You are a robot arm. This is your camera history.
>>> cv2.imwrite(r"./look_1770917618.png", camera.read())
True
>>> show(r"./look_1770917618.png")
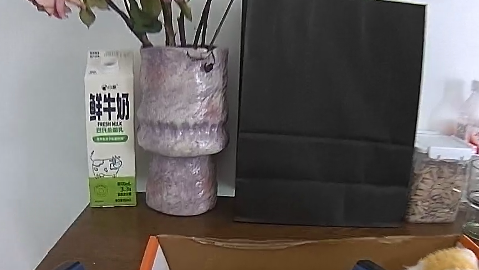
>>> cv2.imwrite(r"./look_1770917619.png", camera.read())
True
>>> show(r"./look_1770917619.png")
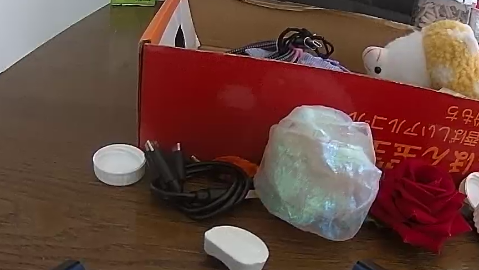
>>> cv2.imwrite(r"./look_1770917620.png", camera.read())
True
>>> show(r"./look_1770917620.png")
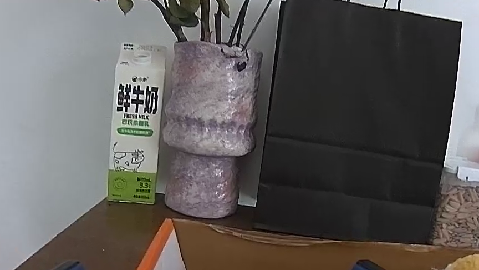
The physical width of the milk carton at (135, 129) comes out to 7.1 cm.
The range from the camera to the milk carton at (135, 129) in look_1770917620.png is 58.7 cm.
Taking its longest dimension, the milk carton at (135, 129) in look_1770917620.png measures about 23.6 cm.
